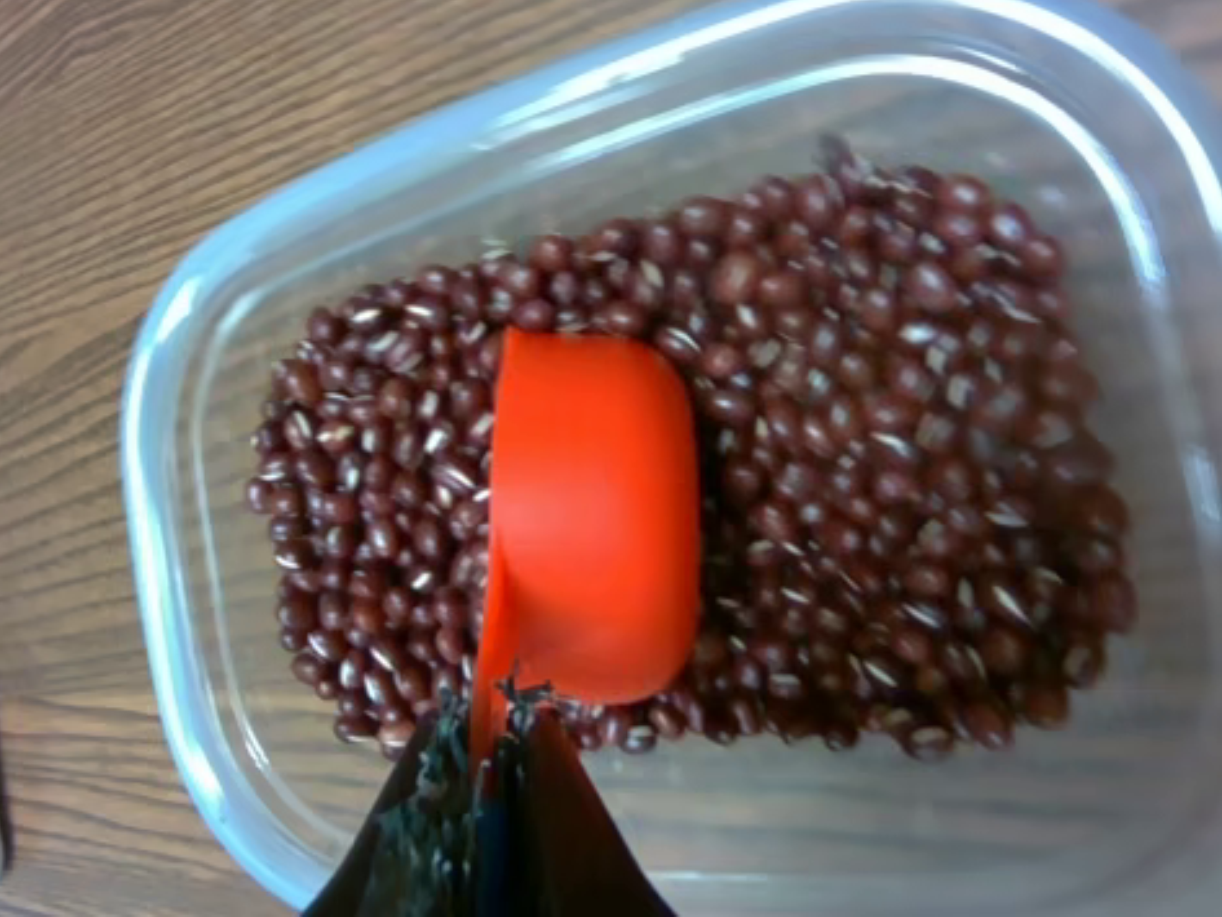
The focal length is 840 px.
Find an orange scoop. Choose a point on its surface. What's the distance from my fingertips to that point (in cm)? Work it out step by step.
Where the fingertips would meet: pixel (511, 756), depth ≈ 9.5 cm
Orange scoop: pixel (598, 538), depth ≈ 11.5 cm
Ahead = object depth - fingertip depth = 11.5 - 9.5 = 2.0 cm
Right of the fingertips ≈ 1.2 cm
Down from the fingertips ≈ -2.2 cm
Total distance = √(ahead² + right² + down²) = √(2.0² + 1.2² + (-2.2)²) = 3.2 cm
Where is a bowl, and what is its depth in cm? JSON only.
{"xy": [1153, 812], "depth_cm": 14.0}
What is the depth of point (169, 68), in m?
0.24
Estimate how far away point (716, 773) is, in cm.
17.4
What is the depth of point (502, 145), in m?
0.11
